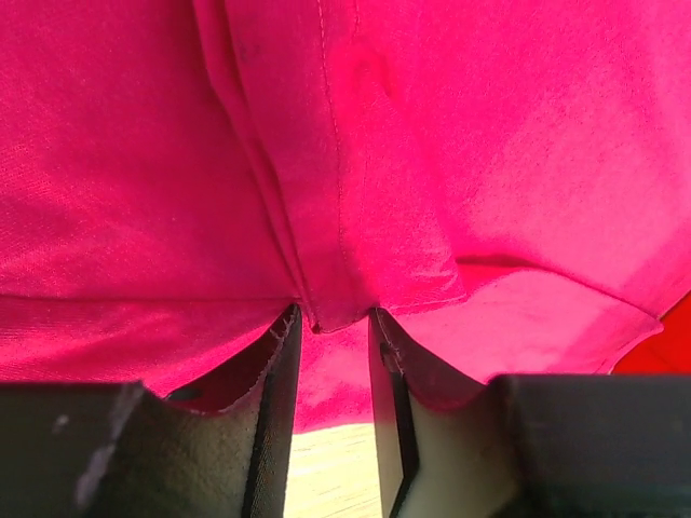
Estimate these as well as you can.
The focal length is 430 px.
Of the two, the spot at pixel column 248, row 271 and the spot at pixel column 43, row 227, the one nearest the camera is the spot at pixel column 43, row 227.
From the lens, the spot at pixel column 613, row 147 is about 190mm away.
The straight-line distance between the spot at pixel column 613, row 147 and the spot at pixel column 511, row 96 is 83mm.
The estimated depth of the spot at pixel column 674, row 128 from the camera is 207mm.
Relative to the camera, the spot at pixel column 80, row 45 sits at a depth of 74mm.
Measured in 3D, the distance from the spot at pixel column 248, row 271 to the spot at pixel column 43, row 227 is 53mm.
